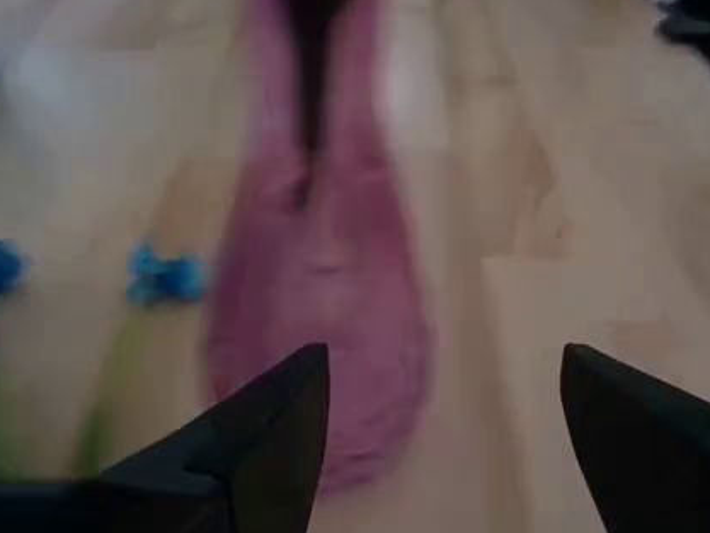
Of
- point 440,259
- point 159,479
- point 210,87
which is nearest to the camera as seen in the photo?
point 159,479

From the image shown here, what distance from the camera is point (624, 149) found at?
0.30 m

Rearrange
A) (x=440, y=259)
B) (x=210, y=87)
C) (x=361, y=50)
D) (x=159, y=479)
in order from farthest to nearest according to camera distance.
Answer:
(x=361, y=50) → (x=210, y=87) → (x=440, y=259) → (x=159, y=479)

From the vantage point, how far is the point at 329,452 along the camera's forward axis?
17.5cm

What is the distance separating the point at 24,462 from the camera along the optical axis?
17.1 centimetres

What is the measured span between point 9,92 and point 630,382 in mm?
338

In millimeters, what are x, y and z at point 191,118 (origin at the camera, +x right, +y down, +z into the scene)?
(-85, -78, 299)

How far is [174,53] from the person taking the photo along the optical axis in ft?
1.14

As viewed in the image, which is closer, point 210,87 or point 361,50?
point 210,87

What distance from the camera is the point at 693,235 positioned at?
252 mm

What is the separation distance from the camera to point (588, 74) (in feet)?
1.17

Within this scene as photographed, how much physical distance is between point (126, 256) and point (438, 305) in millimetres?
127

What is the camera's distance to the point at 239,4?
1.316 feet

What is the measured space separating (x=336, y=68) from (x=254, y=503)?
1.032 feet

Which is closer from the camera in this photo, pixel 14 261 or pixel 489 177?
pixel 14 261

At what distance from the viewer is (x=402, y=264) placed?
232 millimetres

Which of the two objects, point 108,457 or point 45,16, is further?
point 45,16

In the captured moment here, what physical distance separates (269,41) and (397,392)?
10.44 inches

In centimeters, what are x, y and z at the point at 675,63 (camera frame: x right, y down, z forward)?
(22.8, -14.5, 37.4)

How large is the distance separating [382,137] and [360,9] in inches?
6.45

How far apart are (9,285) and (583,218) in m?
0.24

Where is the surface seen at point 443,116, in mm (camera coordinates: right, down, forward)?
(51, -85, 313)

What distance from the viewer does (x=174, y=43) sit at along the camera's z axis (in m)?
0.36
